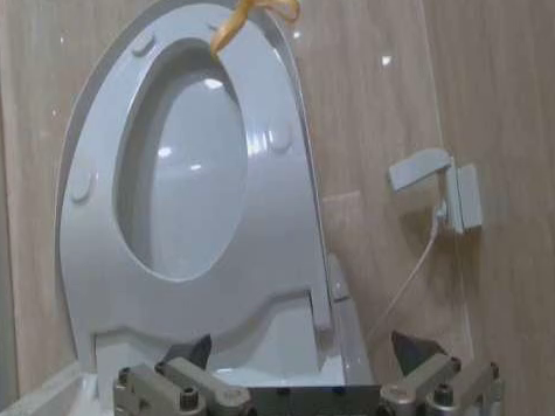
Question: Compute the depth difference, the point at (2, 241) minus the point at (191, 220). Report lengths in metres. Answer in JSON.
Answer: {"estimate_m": 0.367}

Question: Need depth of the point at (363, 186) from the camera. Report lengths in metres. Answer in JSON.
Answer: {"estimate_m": 0.826}

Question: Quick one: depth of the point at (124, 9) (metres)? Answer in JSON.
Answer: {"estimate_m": 0.955}

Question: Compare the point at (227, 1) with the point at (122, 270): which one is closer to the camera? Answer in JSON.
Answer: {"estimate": "point at (122, 270)"}

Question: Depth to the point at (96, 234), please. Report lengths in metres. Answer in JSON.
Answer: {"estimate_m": 0.525}

